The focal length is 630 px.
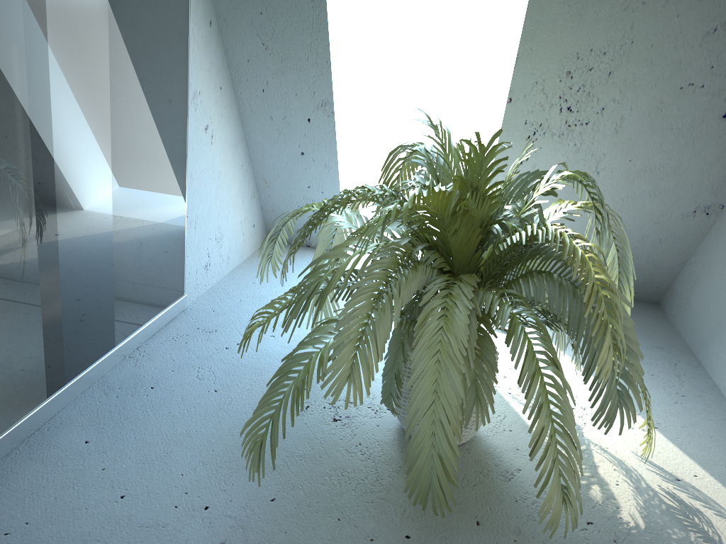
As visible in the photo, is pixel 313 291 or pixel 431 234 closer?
pixel 313 291

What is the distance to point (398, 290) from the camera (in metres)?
1.39

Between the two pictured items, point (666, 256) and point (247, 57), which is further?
point (666, 256)

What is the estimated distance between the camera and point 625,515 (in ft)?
5.16

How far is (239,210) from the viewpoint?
287 centimetres

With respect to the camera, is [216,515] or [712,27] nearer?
[216,515]

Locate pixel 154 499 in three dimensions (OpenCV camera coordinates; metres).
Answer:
(-0.48, 0.52, 1.44)

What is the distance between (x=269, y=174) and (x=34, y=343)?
1.57 metres

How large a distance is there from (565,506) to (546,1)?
4.96 ft

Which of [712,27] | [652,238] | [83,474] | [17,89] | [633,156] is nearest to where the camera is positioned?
[17,89]

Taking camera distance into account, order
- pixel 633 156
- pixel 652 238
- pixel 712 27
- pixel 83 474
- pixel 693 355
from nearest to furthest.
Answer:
pixel 83 474 < pixel 712 27 < pixel 633 156 < pixel 693 355 < pixel 652 238

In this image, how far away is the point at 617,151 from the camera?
2.40 metres

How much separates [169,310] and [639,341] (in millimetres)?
1909

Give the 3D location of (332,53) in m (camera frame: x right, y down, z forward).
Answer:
(-0.11, -0.81, 2.34)

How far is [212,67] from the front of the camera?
91.5 inches

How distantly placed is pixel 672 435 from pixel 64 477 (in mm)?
1733

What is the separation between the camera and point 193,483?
151 centimetres

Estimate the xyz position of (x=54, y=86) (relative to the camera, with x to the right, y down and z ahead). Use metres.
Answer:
(-0.73, -0.44, 1.48)

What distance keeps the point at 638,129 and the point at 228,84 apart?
61.8 inches

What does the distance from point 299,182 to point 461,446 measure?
1.59 meters

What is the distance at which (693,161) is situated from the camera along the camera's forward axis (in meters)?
2.36

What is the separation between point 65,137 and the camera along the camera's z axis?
155cm

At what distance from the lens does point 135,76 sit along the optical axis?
1819 mm
